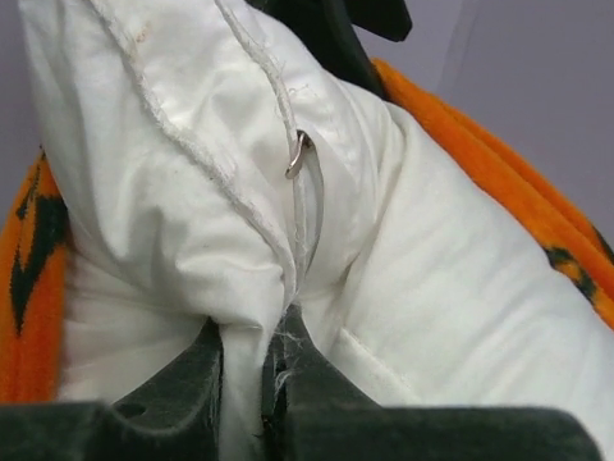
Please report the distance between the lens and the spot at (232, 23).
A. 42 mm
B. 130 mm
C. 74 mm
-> B
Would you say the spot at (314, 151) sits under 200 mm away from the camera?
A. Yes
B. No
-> A
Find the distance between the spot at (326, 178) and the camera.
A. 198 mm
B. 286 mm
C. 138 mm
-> C
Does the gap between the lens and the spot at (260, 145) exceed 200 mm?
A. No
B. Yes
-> A
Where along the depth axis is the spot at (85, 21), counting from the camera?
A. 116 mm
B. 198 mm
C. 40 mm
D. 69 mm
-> A
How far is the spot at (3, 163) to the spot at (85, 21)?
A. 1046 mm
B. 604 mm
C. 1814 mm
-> B
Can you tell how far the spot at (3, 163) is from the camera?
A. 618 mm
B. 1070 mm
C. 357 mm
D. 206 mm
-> A
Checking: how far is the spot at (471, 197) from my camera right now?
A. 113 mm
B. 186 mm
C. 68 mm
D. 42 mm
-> B
